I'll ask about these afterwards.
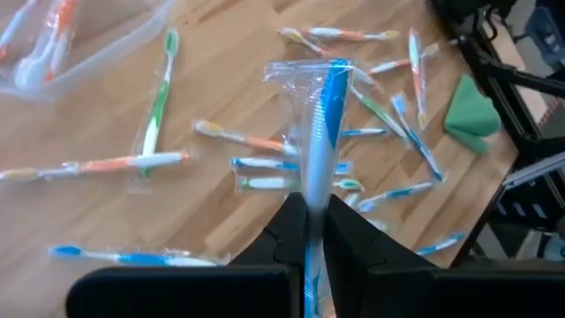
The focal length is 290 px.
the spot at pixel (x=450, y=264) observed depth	55.8cm.
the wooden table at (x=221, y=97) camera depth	39.2cm.
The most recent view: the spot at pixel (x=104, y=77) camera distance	33.6cm.
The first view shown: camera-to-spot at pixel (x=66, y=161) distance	31.5cm.
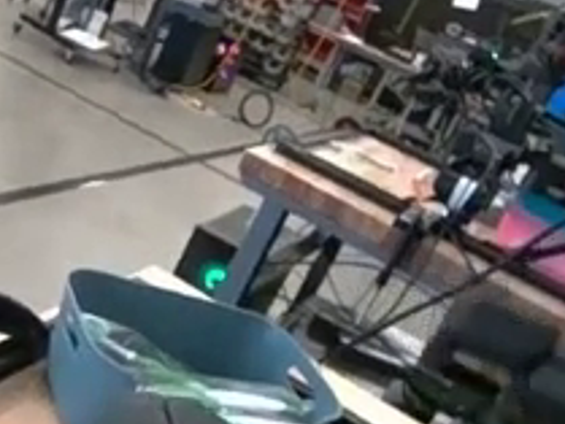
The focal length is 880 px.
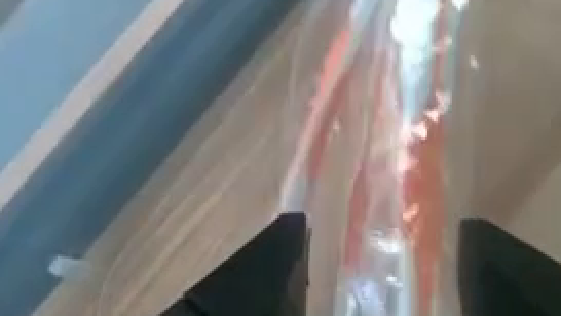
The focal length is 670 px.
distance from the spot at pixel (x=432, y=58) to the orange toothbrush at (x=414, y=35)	0.7cm.
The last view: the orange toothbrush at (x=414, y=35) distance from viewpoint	15.4cm.
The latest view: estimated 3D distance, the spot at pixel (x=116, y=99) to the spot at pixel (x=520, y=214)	11.4cm.
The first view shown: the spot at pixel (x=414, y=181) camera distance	53.4cm.
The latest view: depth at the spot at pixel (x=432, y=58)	15.1cm.
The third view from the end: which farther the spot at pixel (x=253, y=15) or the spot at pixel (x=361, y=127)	The spot at pixel (x=361, y=127).
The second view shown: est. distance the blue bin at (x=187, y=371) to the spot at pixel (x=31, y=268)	232.5cm.
